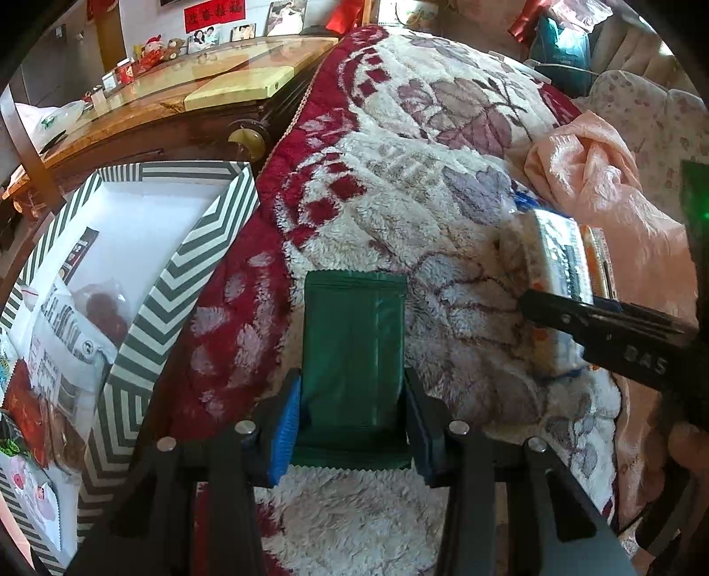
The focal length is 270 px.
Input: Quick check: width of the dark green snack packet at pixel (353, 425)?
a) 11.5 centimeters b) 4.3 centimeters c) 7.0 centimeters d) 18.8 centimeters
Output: b)
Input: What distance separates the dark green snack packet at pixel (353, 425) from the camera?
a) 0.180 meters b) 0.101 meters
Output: b)
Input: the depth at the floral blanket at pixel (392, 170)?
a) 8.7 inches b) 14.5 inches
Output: a)
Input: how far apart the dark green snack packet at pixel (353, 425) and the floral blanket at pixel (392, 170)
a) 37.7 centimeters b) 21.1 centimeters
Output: b)
